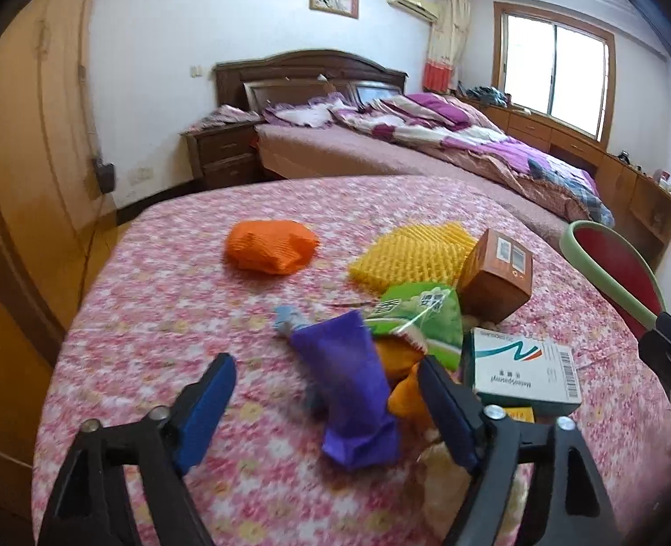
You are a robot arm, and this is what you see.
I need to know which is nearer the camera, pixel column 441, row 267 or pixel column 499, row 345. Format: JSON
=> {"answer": "pixel column 499, row 345"}
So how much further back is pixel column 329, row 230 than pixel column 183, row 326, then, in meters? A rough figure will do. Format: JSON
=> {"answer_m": 0.11}
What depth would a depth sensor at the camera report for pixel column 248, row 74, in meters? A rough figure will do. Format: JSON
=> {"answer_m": 1.58}
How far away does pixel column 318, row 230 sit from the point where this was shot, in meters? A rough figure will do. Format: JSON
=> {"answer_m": 0.29}
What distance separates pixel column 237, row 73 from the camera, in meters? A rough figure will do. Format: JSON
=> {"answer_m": 1.53}
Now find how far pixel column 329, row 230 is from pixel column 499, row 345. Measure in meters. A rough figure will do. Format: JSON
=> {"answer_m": 0.20}
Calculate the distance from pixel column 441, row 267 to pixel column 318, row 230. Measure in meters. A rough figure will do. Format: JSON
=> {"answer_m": 0.14}
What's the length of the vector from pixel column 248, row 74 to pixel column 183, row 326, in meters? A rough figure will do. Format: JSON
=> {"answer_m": 2.14}
